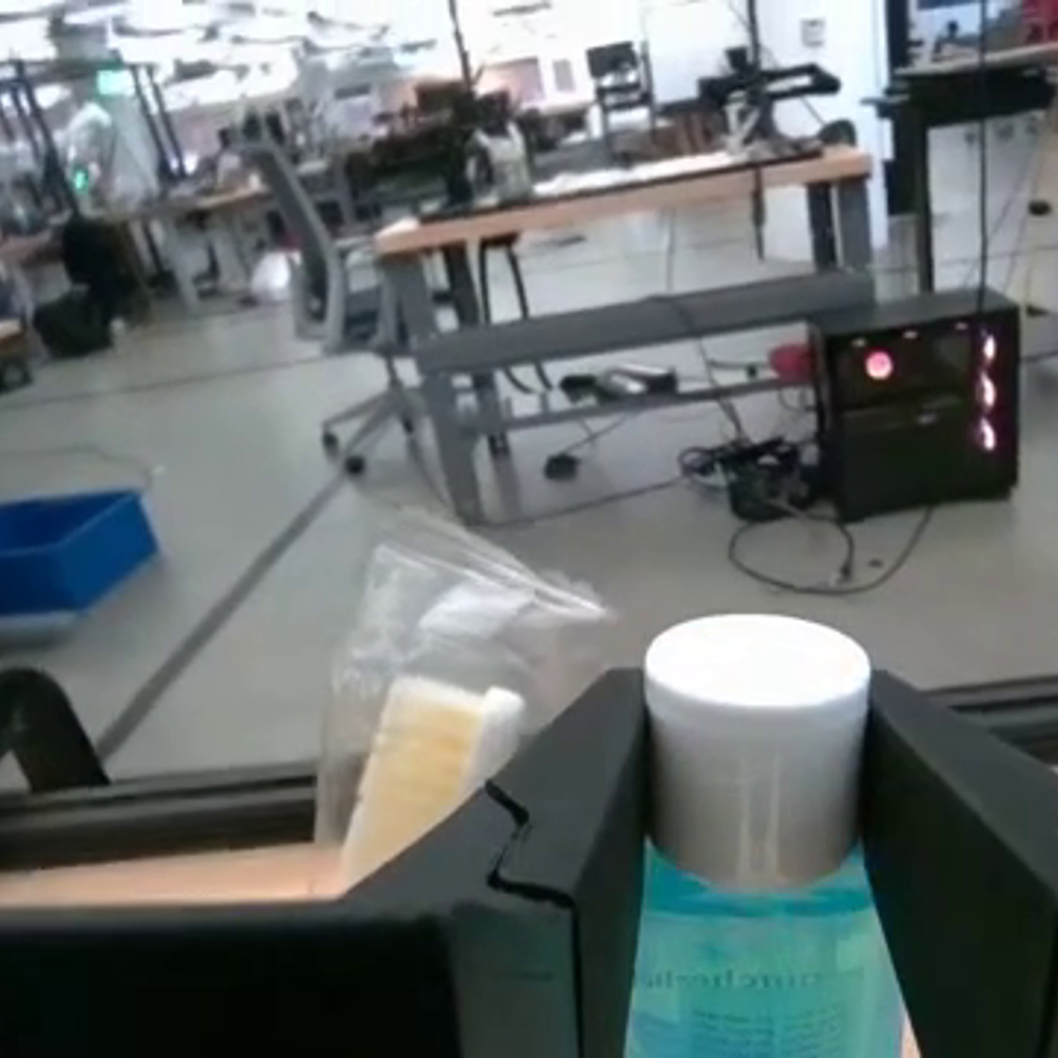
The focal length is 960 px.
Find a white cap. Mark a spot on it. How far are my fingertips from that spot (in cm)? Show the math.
Where the fingertips would meet: at (748, 705), depth ≈ 11.0 cm
White cap: at (753, 674), depth ≈ 9.5 cm
Forward = object depth - fingertip depth = 9.5 - 11.0 = -1.5 cm
Right of the fingertips ≈ -0.1 cm
Down from the fingertips ≈ -0.6 cm
Straight-line distance = √(forward² + right² + down²) = √((-1.5)² + (-0.1)² + (-0.6)²) = 1.6 cm
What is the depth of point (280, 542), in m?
2.539
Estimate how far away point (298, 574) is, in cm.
236.2
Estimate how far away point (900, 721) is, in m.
0.091
